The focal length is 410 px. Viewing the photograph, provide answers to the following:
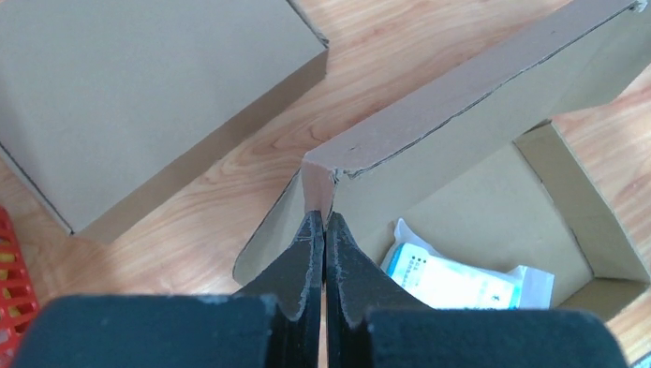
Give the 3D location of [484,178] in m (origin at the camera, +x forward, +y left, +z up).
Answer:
(0.424, -0.168, 0.006)

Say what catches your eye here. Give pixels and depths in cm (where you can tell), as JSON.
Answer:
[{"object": "lid", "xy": [505, 84]}, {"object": "packet", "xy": [457, 282], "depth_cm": 36.7}]

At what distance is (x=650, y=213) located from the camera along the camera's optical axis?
1.505 ft

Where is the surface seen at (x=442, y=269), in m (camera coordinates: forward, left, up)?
(0.366, -0.106, -0.077)

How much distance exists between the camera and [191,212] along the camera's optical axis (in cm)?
38.1

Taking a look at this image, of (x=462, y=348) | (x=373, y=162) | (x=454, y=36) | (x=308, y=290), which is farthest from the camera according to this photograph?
(x=454, y=36)

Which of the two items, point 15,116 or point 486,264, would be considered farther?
point 486,264

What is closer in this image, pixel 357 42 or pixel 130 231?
pixel 130 231

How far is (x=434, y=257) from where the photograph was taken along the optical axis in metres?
0.368

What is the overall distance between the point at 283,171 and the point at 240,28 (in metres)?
0.137

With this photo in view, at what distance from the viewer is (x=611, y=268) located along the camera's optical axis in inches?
15.94

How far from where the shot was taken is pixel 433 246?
0.407 metres

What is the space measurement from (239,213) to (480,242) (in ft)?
0.804

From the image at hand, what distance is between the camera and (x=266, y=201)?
393mm

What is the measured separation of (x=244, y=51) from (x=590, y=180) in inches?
13.36

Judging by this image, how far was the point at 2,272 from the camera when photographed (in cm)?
31.5

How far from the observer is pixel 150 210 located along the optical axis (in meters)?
0.368

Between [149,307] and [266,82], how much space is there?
32.5 cm
